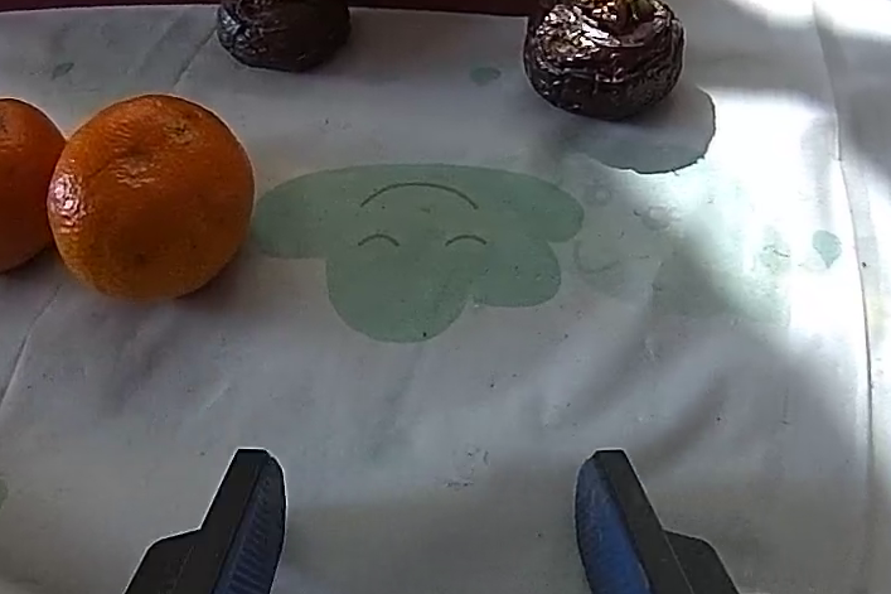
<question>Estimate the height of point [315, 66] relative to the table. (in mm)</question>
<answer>about 0 mm</answer>
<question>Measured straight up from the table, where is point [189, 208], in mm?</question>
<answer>about 24 mm</answer>
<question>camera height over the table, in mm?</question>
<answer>about 126 mm</answer>
